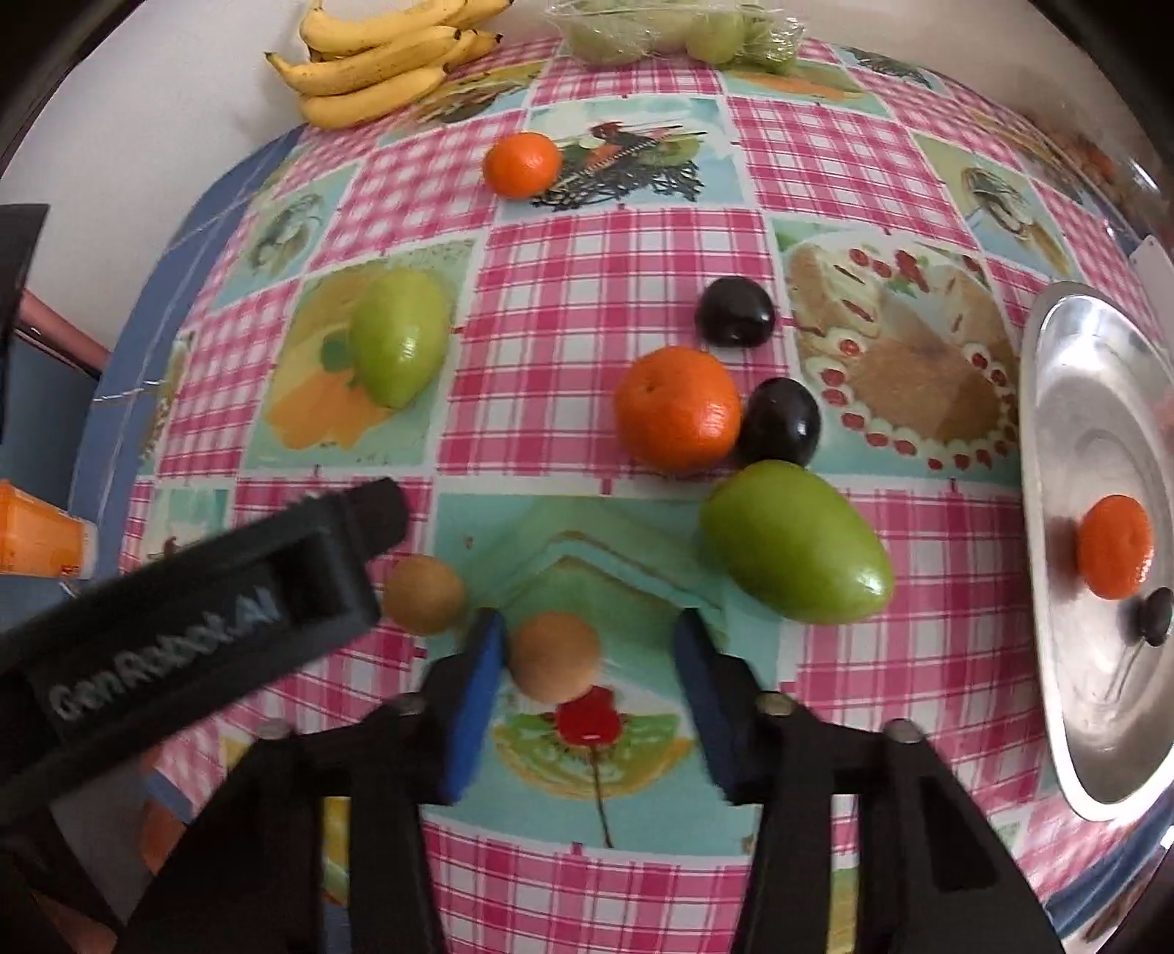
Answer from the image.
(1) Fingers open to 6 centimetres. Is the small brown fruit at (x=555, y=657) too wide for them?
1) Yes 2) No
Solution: 2
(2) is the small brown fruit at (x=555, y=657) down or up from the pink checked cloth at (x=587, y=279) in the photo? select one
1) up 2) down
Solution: 2
